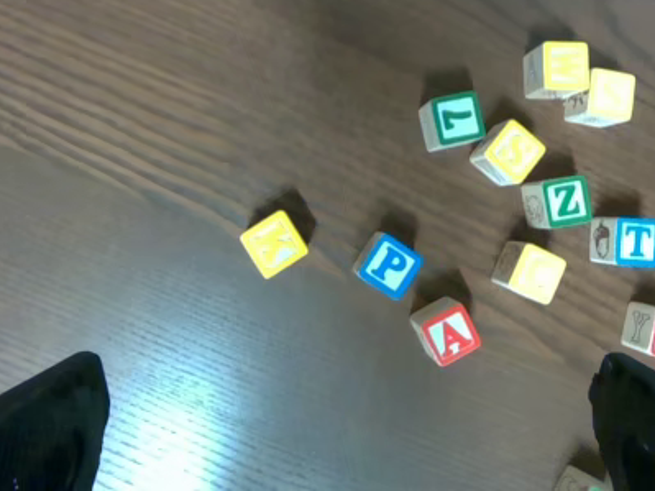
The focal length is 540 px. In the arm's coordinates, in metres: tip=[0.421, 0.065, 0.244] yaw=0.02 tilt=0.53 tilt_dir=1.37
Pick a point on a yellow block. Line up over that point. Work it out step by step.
Yellow block: pixel (273, 243)
Going straight down, the gripper lands at: (292, 272)
Offset right in the picture ≈ -0.013 m
Offset up in the picture ≈ 0.019 m
Picture right, in the arm's axes = (cos(yaw), sin(yaw)) = (cos(0.02), sin(0.02)) = (1.000, 0.020)
Picture up, in the arm's axes = (-sin(yaw), cos(yaw)) = (-0.020, 1.000)
Move = offset right × picture right + offset up × picture up = -0.013 × (1.000, 0.020) + 0.019 × (-0.020, 1.000) = (-0.013, 0.019) m
Goal = tip + move = (0.421, 0.065) + (-0.013, 0.019) = (0.408, 0.084) m
Distance to move = √((-0.013)² + 0.019²) = 0.023 m
Already lined up (within 0.02 m)? 0.023 ≥ 0.02, so no
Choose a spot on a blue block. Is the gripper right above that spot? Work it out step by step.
Blue block: pixel (391, 266)
Going straight down, the gripper lands at: (292, 272)
Offset right in the picture ≈ 0.058 m
Offset up in the picture ≈ 0.007 m
Picture right, in the arm's axes = (cos(yaw), sin(yaw)) = (cos(0.02), sin(0.02)) = (1.000, 0.020)
Picture up, in the arm's axes = (-sin(yaw), cos(yaw)) = (-0.020, 1.000)
Move = offset right × picture right + offset up × picture up = 0.058 × (1.000, 0.020) + 0.007 × (-0.020, 1.000) = (0.058, 0.008) m
Goal = tip + move = (0.421, 0.065) + (0.058, 0.008) = (0.479, 0.073) m
Distance to move = √(0.058² + 0.008²) = 0.059 m
Lined up (within 0.02 m)? 0.059 ≥ 0.02, so no
